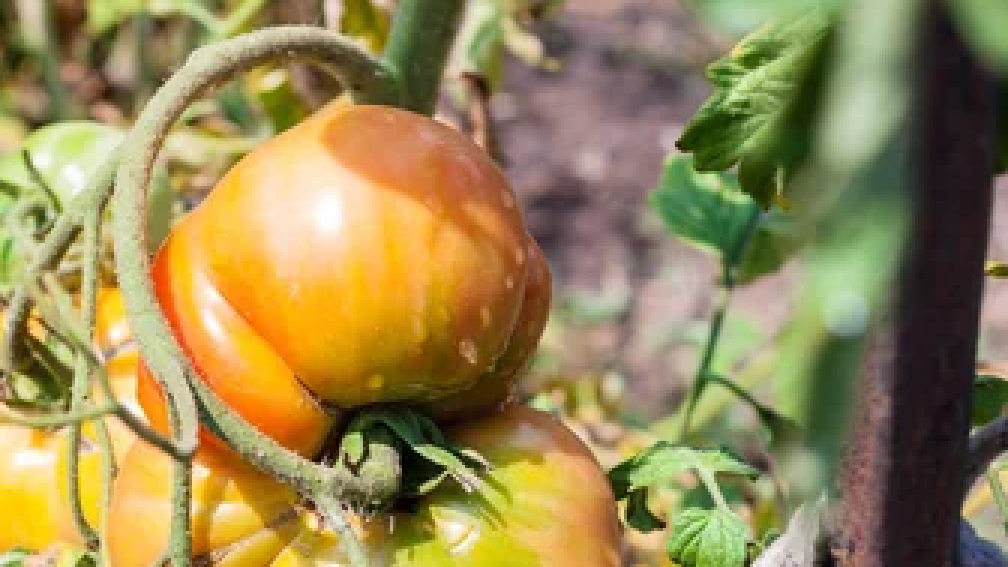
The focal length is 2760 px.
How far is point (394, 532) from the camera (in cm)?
57.4
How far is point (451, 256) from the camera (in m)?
0.555
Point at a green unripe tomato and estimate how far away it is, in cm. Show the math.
Position in the image: (82, 163)
Edges: (25, 142), (169, 202)
Span in pixels = √((169 - 25)² + (202 - 142)²) = 156 px
True span ≈ 3.9 cm
Depth = focal length × true span / span in pixels = 2760 × 3.9 / 156 = 69.0 cm
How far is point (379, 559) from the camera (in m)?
0.569
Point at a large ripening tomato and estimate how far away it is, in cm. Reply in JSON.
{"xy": [427, 556], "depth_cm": 56.8}
